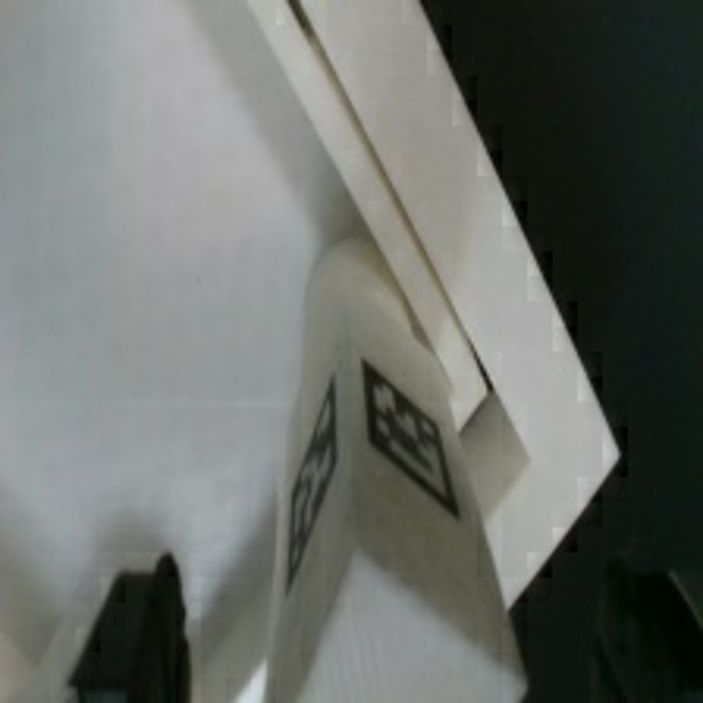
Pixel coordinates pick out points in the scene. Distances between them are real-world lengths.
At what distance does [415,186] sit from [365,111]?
0.056ft

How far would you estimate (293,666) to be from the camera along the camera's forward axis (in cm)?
7.8

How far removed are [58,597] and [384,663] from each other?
0.15 meters

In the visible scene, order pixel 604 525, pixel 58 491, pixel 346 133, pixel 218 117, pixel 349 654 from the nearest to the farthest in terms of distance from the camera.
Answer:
1. pixel 349 654
2. pixel 346 133
3. pixel 218 117
4. pixel 58 491
5. pixel 604 525

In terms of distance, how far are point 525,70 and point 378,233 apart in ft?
0.19

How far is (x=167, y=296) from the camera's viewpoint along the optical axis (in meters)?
0.16

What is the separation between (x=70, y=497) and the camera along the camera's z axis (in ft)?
0.56

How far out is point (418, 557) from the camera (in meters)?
0.08

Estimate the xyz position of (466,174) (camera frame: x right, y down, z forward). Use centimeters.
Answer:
(2.8, -2.5, 12.8)

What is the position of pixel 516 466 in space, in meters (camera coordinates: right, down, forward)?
(0.049, 0.021, 0.153)

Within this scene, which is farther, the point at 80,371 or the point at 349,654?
the point at 80,371

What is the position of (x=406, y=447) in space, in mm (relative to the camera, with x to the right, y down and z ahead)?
(10, 11, 95)

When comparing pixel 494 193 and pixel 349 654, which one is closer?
pixel 349 654

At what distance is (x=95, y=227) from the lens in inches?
5.90

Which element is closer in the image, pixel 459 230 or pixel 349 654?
pixel 349 654

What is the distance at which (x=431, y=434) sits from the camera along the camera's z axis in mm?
106

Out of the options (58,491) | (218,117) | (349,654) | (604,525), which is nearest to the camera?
(349,654)

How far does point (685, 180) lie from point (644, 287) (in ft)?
0.07

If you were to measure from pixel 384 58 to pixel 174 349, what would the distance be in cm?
8.7

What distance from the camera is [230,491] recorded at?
173mm

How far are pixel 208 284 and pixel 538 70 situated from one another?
0.11m

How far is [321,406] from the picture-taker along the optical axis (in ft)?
0.32

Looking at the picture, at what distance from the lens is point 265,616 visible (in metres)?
0.17
